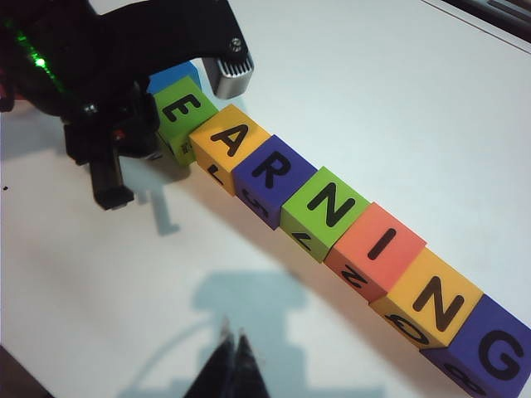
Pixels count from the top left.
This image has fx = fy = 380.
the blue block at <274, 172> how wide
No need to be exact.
2 inches
